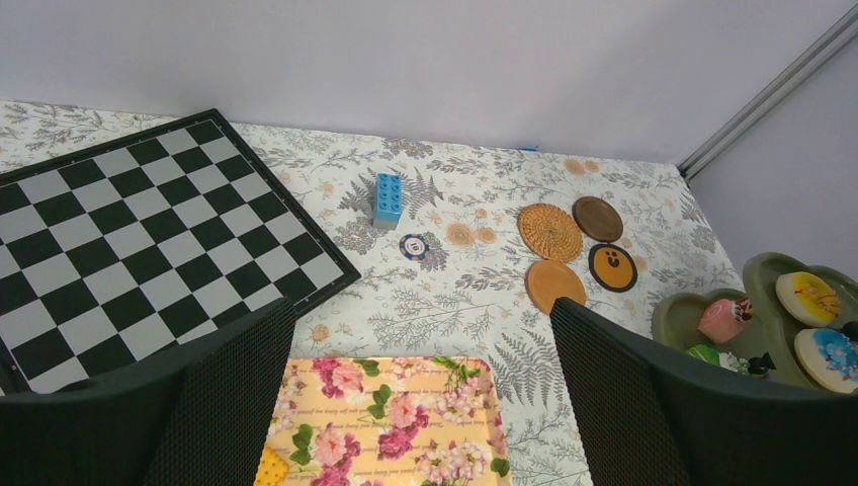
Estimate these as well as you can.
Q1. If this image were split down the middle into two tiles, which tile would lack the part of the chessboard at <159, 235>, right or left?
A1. right

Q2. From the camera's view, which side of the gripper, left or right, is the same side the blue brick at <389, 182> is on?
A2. left

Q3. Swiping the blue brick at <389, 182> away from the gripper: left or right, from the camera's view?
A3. left

